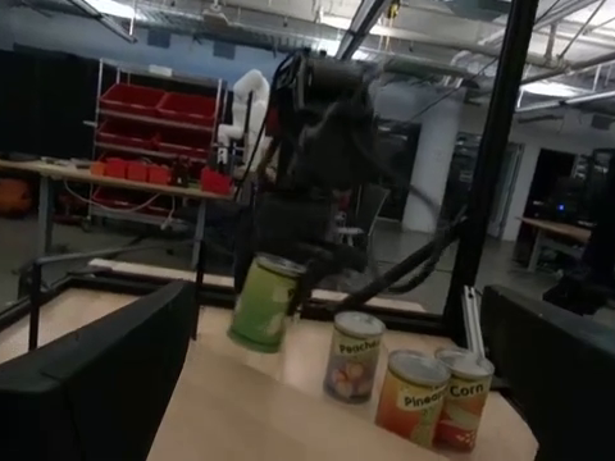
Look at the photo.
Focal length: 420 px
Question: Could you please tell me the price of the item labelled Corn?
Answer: Sorry, I can't tell from the photo.

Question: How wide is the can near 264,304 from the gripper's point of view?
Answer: About 5.4 cm across.

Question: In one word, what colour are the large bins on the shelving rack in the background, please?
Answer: Red

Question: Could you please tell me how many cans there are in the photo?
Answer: There are four cans.

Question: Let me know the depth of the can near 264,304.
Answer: I'd estimate 45.2 cm.

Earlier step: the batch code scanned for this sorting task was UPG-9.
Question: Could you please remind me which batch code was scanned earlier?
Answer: It was UPG-9.

